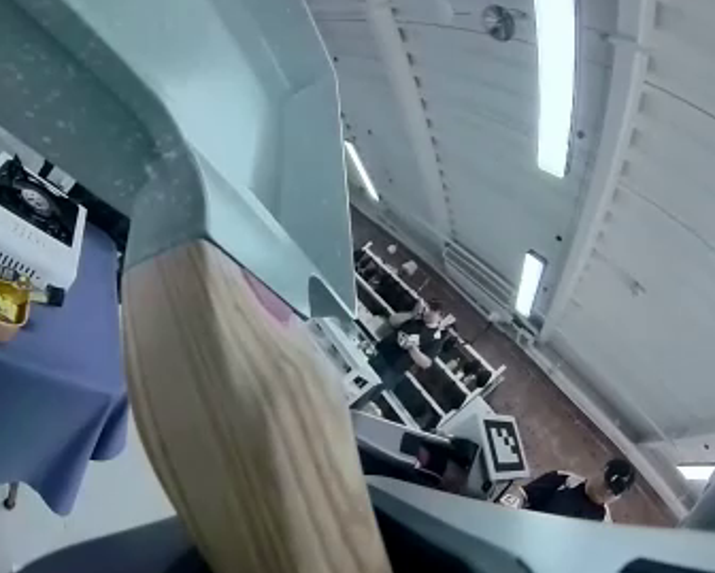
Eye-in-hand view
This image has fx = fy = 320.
Determine whether the spot at pixel column 592, row 209 is positioned at a distance of less than 3 meters from the camera.
1. Yes
2. No
Answer:
1.
Looking at this photo, would you say the spot at pixel column 501, row 64 is nearer to the camera than the spot at pixel column 573, row 71?
1. Yes
2. No
Answer:
2.
How far from the camera would you say the spot at pixel column 439, row 135 is?
1. 1.0 meters
2. 3.3 meters
3. 2.2 meters
4. 1.5 meters
Answer:
2.
the depth at the spot at pixel column 575, row 86?
1. 4.8 meters
2. 2.5 meters
3. 1.3 meters
4. 0.7 meters
Answer:
3.
